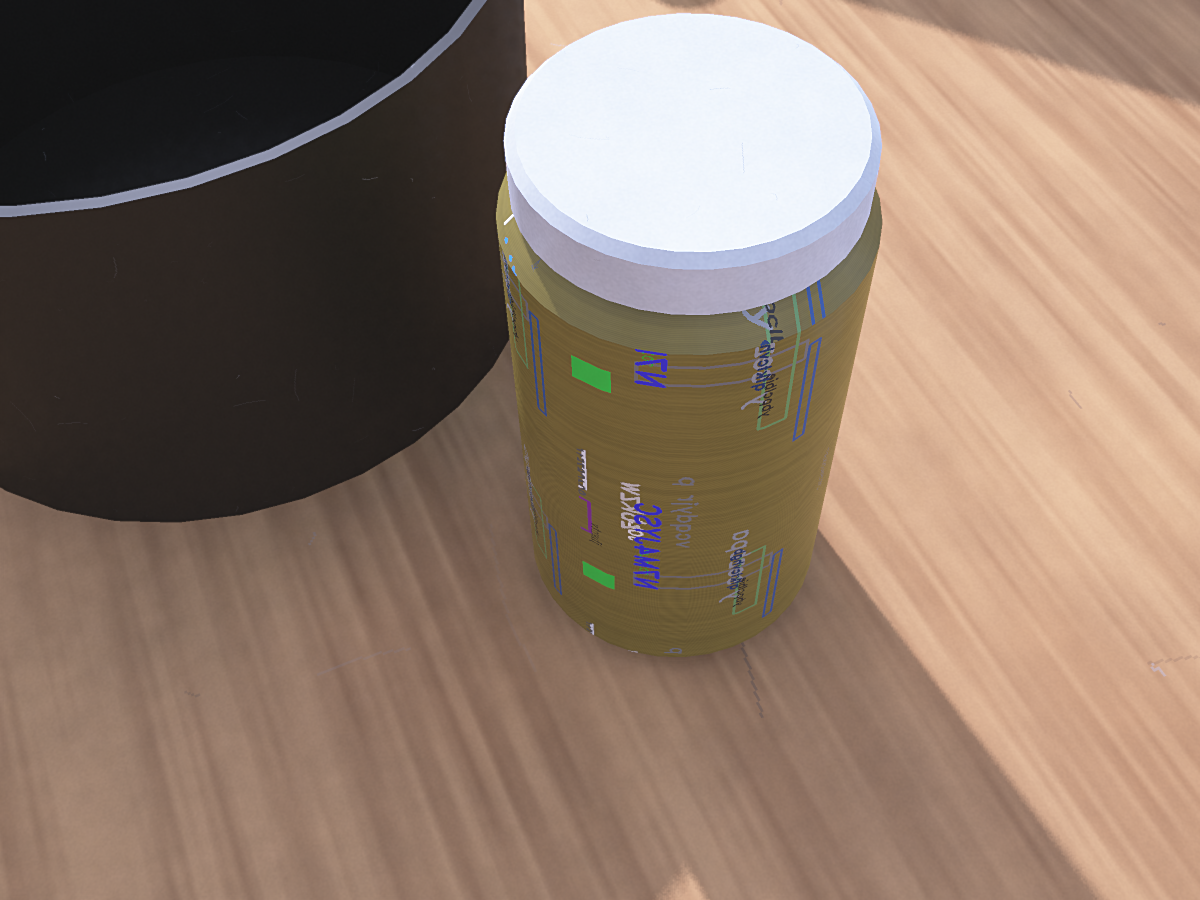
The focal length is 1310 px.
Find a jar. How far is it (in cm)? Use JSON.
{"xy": [684, 318], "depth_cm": 22.3}
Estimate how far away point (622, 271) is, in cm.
21.5
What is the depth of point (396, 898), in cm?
29.0
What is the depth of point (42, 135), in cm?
43.5
